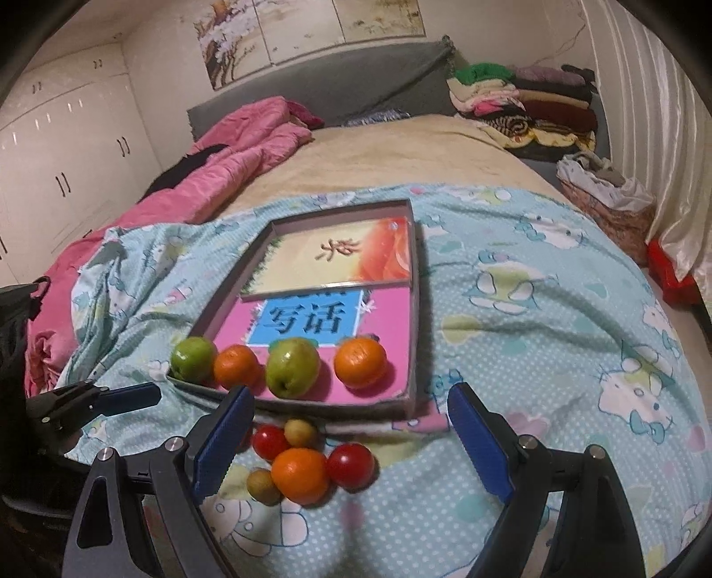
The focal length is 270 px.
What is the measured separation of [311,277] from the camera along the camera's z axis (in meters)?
0.30

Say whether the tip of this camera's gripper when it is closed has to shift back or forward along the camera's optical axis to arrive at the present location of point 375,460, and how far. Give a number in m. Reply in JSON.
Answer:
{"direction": "forward", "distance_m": 0.035}

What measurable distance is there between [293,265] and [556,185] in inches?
56.41

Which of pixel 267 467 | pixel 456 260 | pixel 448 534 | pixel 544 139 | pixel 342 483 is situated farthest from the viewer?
pixel 544 139

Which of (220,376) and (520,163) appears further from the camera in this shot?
(520,163)

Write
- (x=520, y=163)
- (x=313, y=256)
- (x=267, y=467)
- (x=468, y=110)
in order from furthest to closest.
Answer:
(x=468, y=110) > (x=520, y=163) > (x=313, y=256) > (x=267, y=467)

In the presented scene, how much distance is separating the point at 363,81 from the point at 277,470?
210.2cm

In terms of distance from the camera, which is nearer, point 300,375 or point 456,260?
point 300,375

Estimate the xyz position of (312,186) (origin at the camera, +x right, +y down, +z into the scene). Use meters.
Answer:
(-0.093, -0.287, 0.577)

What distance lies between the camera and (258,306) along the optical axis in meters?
0.30

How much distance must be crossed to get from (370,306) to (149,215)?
0.67m

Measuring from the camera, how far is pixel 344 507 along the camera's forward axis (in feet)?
0.47

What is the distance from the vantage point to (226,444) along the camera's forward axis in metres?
0.08

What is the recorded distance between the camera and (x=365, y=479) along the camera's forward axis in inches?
5.87

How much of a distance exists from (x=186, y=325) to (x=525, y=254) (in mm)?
426

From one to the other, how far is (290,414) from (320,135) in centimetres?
160.2

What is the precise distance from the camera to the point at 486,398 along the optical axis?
6.74 inches

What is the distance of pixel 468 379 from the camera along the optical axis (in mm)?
188

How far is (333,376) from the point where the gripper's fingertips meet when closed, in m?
0.09

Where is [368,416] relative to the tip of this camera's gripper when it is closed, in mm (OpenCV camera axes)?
(9, 32, 39)

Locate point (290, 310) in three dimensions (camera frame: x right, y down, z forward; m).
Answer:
(-0.066, -0.001, 0.285)

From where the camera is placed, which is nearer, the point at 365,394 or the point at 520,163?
the point at 365,394

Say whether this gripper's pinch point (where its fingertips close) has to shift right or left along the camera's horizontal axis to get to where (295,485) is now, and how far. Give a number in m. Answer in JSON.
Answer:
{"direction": "left", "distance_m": 0.038}

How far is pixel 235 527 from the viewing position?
0.14m

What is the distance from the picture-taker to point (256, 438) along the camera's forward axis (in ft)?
0.58

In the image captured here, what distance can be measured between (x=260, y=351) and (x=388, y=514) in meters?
0.18

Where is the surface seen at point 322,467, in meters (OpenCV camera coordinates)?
(-0.020, 0.101, 0.156)
